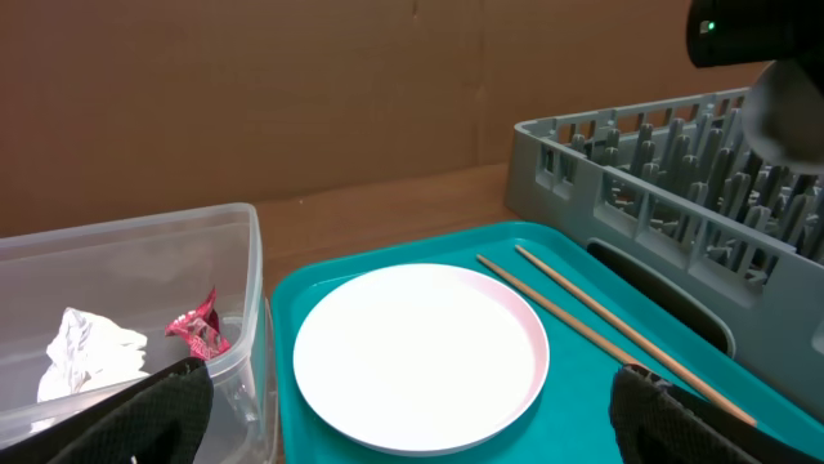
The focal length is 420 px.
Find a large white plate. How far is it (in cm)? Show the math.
Pixel: (421, 346)
Endpoints: (294, 360), (547, 360)
Size in pixels = 547 - 294 = 253 px
Real size: about 17.7 cm
Depth = focal length * real size / size in pixels = 420 * 17.7 / 253 = 29.4 cm
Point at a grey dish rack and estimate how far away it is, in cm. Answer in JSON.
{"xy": [664, 146], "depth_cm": 55.7}
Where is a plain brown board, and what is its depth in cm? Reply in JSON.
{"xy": [184, 103], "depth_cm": 50.7}
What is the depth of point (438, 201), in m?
0.565
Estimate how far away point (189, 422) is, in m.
0.087
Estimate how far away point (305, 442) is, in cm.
26.2
